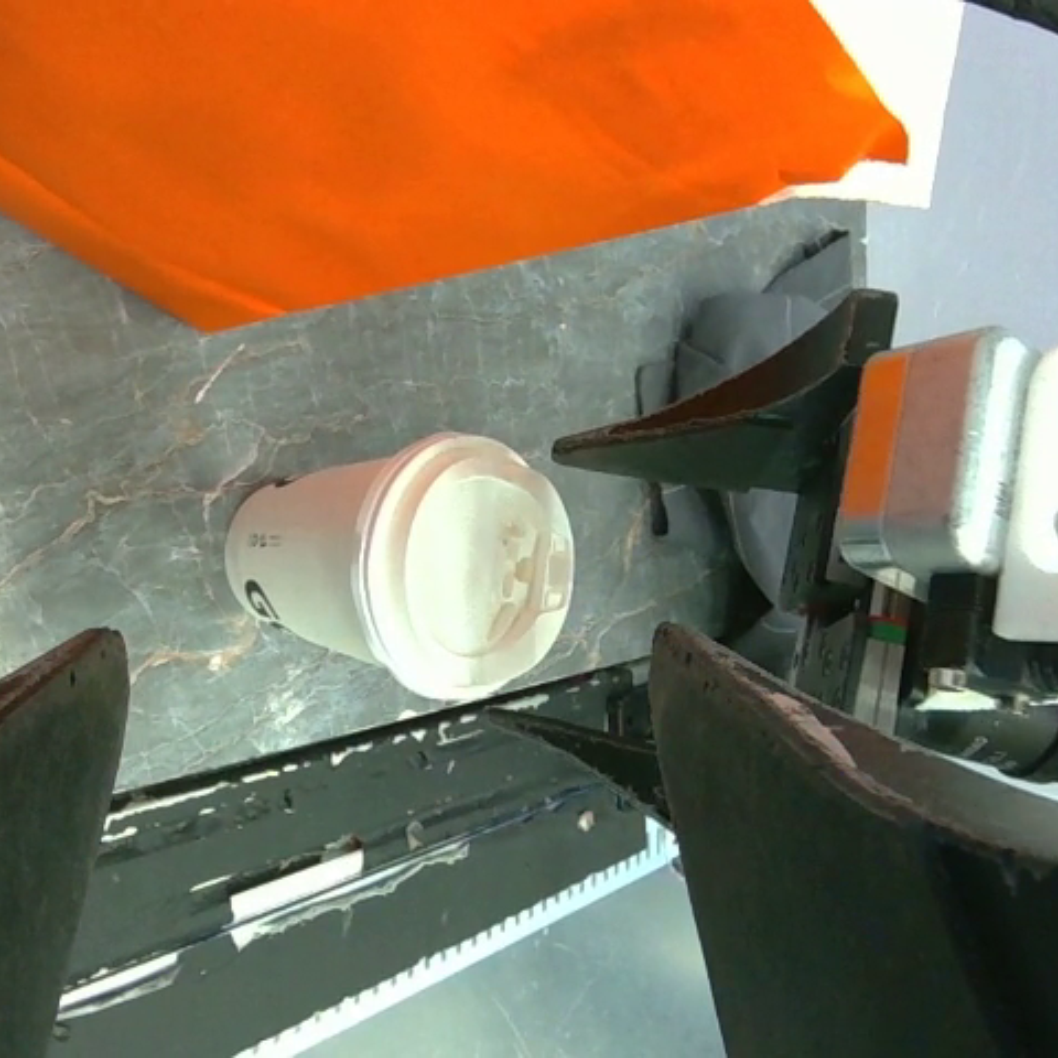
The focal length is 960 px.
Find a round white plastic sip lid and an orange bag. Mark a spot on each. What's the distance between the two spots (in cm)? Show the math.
Round white plastic sip lid: at (468, 545), depth ≈ 31.0 cm
Orange bag: at (287, 155), depth ≈ 22.4 cm
Gap across the image ≈ 10.5 cm
Depth gap = 31.0 − 22.4 = 8.6 cm
Straight-line distance = √(gap across the image² + depth gap²) = √(10.5² + 8.6²) = 13.6 cm
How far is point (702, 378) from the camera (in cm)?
56.7
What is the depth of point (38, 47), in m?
0.212
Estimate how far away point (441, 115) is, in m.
0.192
